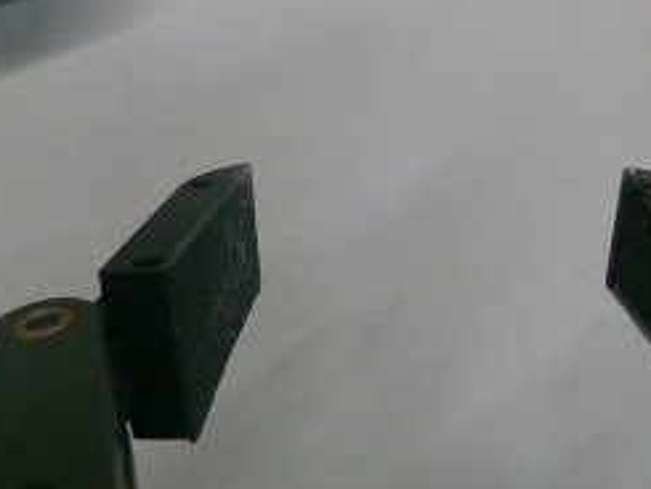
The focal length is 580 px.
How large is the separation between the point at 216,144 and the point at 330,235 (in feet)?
0.149

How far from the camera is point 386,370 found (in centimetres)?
15.6

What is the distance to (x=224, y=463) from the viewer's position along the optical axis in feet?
0.485

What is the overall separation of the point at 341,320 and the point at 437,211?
45 mm

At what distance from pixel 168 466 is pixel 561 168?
0.143m

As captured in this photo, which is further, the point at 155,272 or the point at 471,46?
the point at 471,46

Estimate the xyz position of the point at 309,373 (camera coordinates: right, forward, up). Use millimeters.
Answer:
(-4, 156, -34)

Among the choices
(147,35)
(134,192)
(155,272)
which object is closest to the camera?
(155,272)

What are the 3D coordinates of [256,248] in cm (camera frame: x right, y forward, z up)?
(-1.3, 11.6, -0.1)

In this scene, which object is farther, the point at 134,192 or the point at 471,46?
the point at 471,46

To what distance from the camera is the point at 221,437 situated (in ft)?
0.493

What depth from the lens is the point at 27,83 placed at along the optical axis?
187mm

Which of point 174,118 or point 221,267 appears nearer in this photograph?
point 221,267

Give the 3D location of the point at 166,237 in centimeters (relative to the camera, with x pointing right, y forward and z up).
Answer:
(-2.2, 8.3, 0.1)

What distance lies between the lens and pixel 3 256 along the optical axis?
0.167m

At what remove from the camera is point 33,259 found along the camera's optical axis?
6.57 inches

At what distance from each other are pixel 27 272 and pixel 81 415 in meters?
0.117

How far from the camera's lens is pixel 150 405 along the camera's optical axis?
0.082 m

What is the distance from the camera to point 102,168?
17.7cm

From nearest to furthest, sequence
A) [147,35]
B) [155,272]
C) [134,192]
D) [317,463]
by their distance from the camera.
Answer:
1. [155,272]
2. [317,463]
3. [134,192]
4. [147,35]

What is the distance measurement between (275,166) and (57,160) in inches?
2.46

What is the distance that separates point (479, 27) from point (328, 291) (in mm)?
113

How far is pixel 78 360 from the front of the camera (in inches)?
2.75
